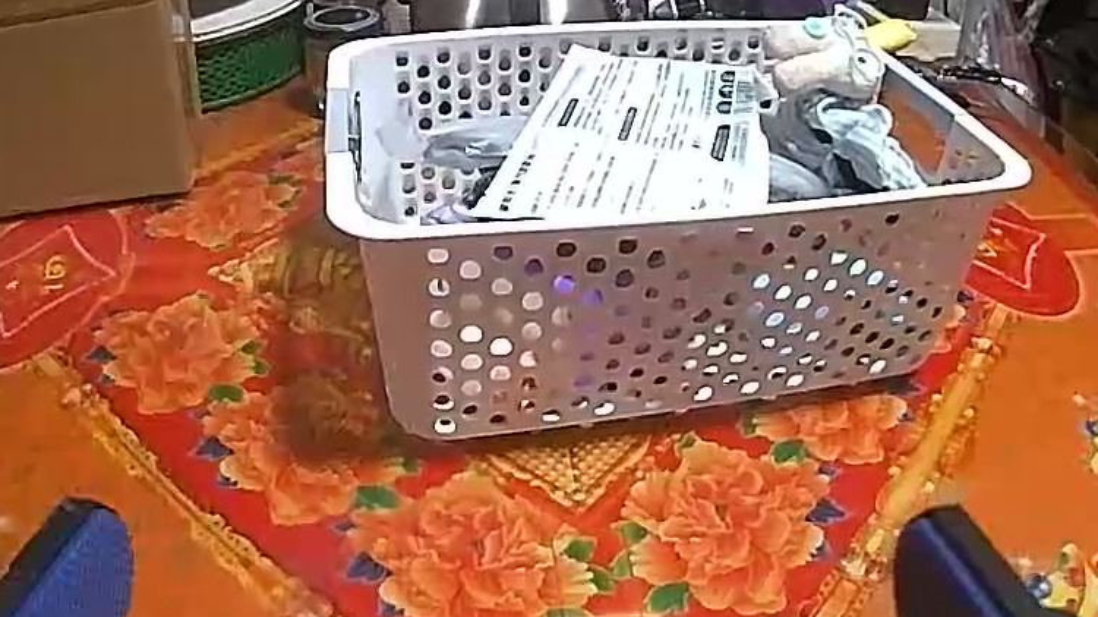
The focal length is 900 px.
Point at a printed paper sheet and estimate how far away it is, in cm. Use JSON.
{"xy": [640, 156], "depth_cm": 39.6}
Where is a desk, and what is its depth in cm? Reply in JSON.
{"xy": [1094, 375], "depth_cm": 42.1}
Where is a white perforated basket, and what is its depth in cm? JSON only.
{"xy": [684, 317], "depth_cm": 35.0}
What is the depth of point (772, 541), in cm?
34.5
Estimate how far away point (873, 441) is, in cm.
39.2
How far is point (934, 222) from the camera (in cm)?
35.1
